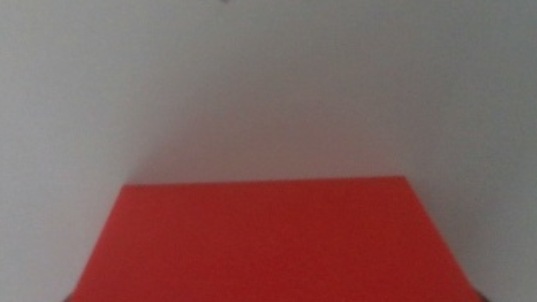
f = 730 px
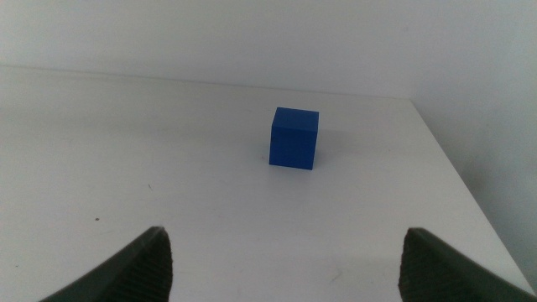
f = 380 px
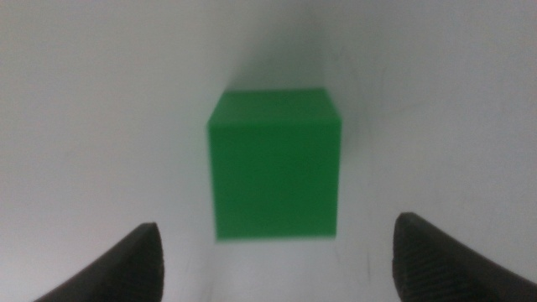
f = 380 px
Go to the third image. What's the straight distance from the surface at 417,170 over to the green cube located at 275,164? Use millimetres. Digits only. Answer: 90
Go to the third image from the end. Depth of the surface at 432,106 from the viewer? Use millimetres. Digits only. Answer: 133
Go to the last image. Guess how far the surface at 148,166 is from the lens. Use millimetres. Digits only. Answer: 191
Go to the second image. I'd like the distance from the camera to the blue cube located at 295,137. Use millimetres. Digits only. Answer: 421
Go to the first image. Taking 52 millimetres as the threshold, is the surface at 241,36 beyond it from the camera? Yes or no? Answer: yes
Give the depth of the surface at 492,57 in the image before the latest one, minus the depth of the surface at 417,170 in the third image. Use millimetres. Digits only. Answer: 415
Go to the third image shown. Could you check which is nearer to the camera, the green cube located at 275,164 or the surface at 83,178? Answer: green cube located at 275,164
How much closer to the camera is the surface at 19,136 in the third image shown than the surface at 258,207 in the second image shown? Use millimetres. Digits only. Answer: 189
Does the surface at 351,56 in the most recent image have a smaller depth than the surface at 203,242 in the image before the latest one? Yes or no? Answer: yes
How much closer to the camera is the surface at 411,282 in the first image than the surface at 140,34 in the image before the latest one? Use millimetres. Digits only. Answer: 525
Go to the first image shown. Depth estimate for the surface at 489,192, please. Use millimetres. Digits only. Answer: 138
